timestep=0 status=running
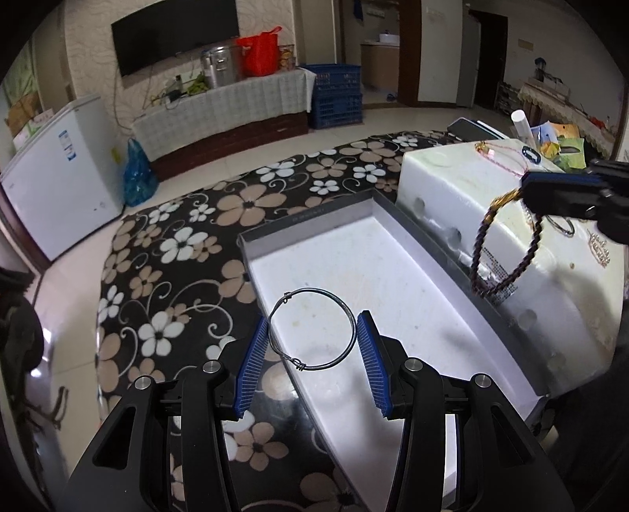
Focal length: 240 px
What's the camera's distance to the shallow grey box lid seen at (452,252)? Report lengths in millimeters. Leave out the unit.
211
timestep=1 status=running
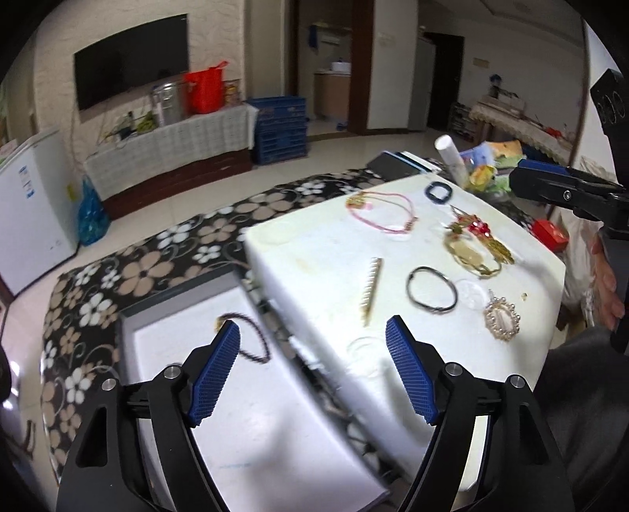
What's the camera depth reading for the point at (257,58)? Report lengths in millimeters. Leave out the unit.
1368
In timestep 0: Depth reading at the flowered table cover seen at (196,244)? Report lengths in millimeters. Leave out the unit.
290
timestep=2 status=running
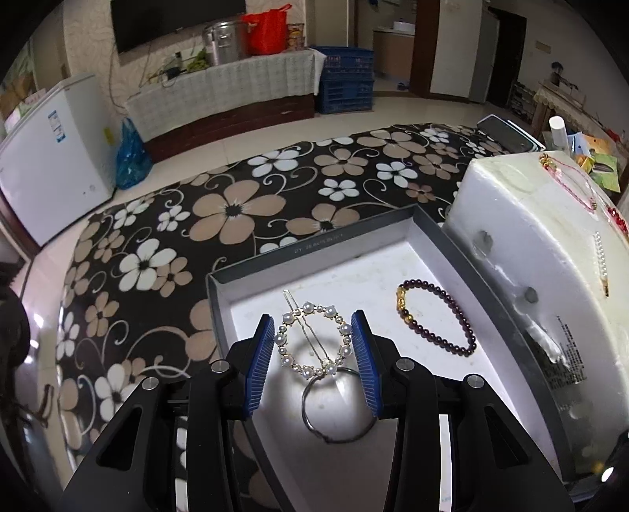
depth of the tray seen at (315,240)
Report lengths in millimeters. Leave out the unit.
162
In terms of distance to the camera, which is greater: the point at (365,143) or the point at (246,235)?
point at (365,143)
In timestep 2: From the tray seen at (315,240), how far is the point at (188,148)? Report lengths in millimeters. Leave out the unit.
1500
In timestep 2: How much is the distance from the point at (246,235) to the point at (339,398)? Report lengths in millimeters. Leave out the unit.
160
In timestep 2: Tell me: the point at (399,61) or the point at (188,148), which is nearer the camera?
point at (188,148)
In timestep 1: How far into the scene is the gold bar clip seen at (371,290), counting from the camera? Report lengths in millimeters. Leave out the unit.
182
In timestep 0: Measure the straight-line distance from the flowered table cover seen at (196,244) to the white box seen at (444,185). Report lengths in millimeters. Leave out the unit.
292
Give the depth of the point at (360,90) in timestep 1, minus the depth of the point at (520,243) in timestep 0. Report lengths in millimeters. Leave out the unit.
2027
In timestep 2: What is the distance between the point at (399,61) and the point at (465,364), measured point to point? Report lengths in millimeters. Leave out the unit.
3181
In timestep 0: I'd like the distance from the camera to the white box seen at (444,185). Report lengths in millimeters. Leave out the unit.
188
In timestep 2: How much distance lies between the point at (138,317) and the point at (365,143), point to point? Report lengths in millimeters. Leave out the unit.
356
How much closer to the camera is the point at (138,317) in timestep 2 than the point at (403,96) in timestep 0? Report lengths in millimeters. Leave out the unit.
2010
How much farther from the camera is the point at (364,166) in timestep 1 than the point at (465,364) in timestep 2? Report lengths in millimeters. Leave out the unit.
1634
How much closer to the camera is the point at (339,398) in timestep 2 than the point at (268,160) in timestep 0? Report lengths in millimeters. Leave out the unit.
1208
